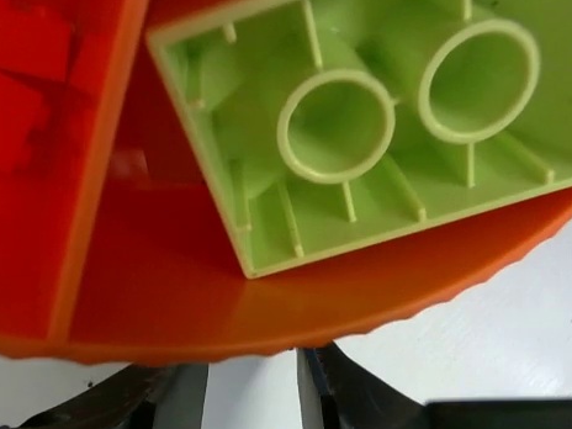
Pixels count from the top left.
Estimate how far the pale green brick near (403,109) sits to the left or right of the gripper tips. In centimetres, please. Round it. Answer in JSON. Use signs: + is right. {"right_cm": 2}
